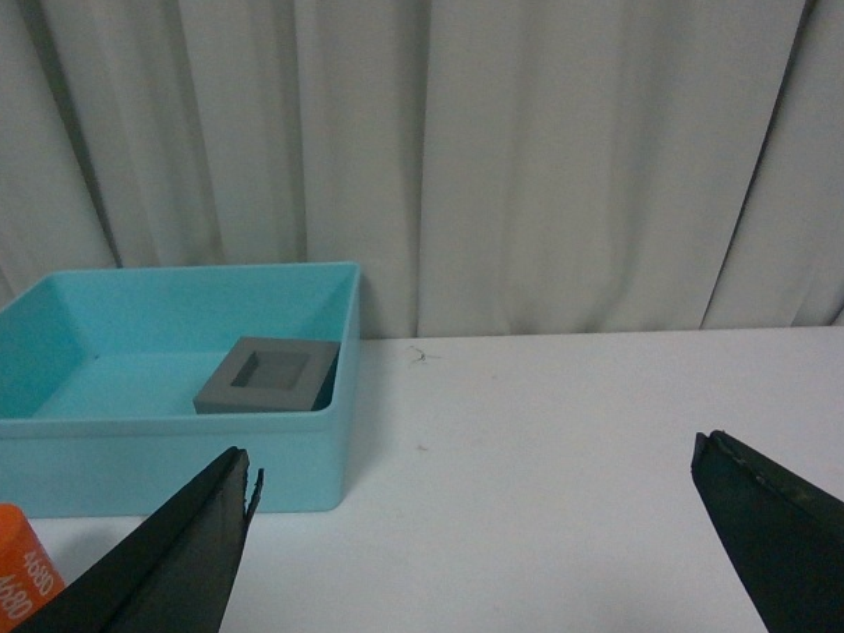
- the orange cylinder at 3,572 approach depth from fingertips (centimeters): 11.7
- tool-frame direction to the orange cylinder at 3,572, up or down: down
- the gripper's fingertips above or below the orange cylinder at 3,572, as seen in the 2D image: above
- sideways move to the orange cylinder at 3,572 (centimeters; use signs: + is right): -22.9
